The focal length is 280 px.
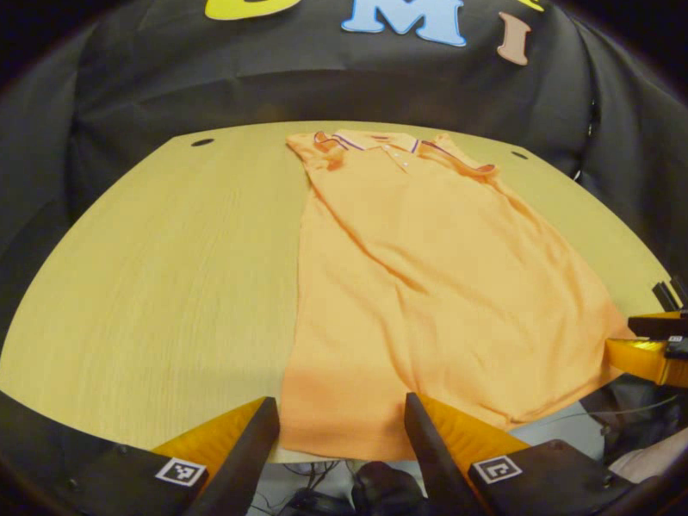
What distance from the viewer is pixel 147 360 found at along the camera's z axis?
15.2cm

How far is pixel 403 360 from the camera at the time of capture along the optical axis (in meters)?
0.169

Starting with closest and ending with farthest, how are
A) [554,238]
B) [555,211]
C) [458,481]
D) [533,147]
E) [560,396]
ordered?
[458,481], [560,396], [554,238], [555,211], [533,147]

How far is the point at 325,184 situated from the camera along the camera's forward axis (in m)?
0.350

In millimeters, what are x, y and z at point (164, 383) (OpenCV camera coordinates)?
(-125, 94, 141)

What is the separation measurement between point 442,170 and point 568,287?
0.974ft

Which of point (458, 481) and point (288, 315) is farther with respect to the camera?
point (288, 315)

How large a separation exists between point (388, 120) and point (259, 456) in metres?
0.870

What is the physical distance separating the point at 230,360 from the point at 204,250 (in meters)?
0.137

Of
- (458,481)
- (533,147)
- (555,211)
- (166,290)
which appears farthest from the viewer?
(533,147)

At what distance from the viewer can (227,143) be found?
21.14 inches

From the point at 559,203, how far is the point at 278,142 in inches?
23.25

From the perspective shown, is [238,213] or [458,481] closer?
[458,481]

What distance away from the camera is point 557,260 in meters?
0.261

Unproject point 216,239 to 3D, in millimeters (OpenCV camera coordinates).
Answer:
(-131, -24, 262)

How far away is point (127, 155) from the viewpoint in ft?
2.179

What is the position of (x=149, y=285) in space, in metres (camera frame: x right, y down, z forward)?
(-0.180, 0.024, 0.208)

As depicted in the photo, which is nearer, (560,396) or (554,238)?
(560,396)

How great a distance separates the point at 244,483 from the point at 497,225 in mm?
368

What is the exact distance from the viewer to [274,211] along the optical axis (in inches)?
12.02

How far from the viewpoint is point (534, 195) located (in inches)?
16.58

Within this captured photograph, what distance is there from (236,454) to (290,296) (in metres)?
0.145

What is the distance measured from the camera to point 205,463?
6.1cm
